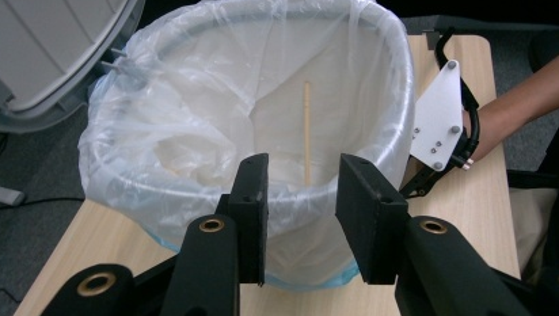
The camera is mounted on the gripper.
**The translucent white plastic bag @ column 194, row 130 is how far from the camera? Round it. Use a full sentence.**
The z-distance from the camera to the translucent white plastic bag @ column 194, row 130 is 0.26m.

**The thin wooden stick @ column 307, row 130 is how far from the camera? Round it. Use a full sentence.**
The z-distance from the camera to the thin wooden stick @ column 307, row 130 is 0.33m.

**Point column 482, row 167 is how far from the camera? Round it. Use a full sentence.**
The z-distance from the camera to point column 482, row 167 is 0.38m.

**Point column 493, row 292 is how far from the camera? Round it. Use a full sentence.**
The z-distance from the camera to point column 493, row 292 is 0.05m.

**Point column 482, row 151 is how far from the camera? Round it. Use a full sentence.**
The z-distance from the camera to point column 482, row 151 is 0.34m.

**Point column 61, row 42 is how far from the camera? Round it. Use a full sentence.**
The z-distance from the camera to point column 61, row 42 is 0.18m.

